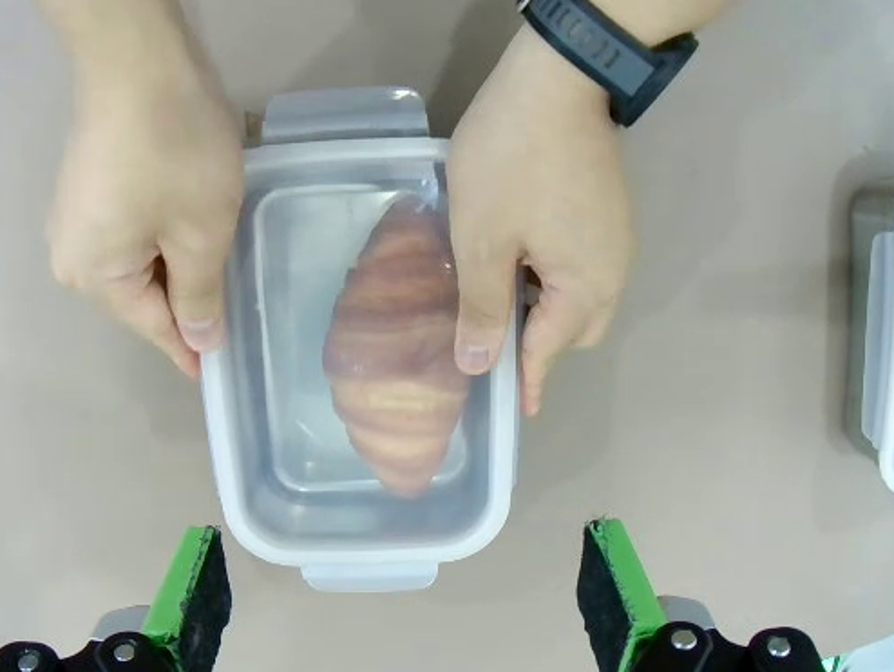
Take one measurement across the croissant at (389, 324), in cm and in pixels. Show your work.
True size ≈ 13.3 cm
Edge pixels: (378, 222), (410, 498)
Size in the image = √((410 - 378)² + (498 - 222)²) = 278 px
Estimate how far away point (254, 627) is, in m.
0.385
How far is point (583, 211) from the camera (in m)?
0.208
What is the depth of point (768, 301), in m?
0.325
